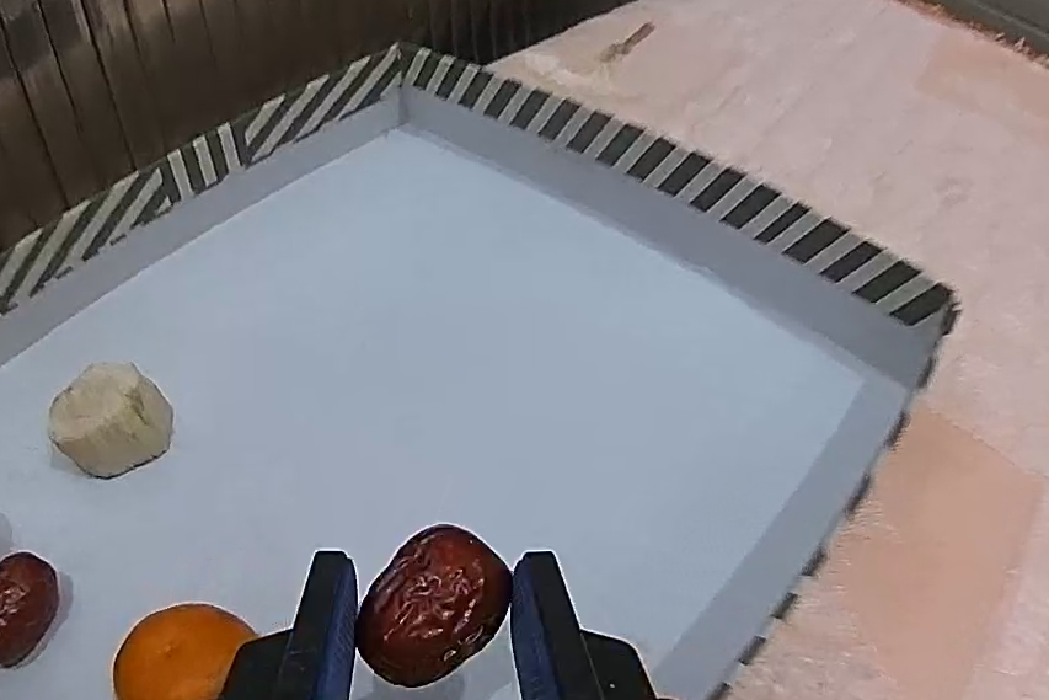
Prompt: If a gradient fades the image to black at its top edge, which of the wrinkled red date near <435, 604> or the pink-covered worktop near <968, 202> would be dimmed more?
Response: the pink-covered worktop

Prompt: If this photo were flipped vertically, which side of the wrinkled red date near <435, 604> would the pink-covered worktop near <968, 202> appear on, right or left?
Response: right

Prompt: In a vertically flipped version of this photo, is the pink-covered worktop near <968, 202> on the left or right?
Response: right

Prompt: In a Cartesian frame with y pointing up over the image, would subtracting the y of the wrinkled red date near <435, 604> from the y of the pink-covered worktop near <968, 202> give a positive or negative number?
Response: positive

